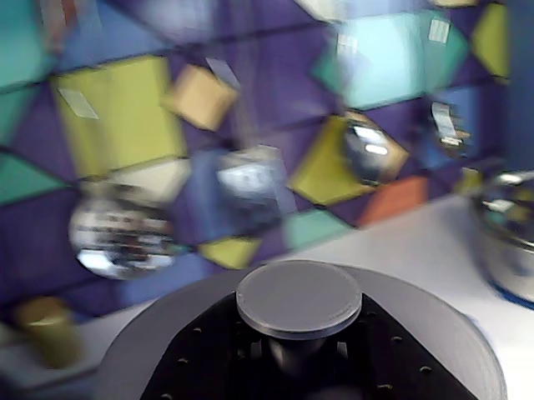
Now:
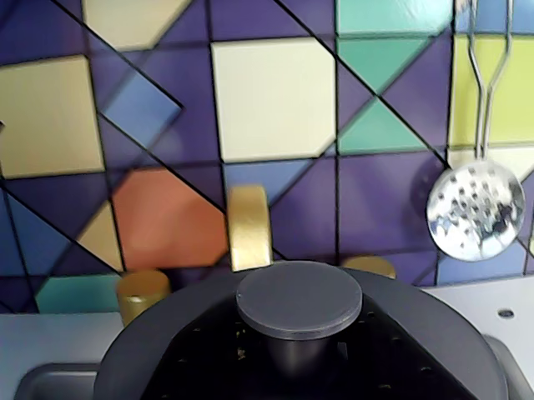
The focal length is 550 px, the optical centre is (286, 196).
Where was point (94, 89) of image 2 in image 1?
out of view
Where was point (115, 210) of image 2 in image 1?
out of view
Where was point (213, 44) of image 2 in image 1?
out of view
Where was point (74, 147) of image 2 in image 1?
out of view
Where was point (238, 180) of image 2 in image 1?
out of view
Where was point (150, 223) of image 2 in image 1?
out of view
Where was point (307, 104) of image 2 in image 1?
out of view
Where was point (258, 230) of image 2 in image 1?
out of view
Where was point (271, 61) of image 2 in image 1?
out of view
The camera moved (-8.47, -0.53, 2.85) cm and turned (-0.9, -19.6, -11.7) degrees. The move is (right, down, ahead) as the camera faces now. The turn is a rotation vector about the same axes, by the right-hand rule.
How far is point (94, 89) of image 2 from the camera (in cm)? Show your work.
Same point in image 1: out of view, so can't triangulate
Estimated depth ≈ 26.0 cm
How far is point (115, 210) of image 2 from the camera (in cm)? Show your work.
Same point in image 1: out of view, so can't triangulate
Estimated depth ≈ 28.4 cm
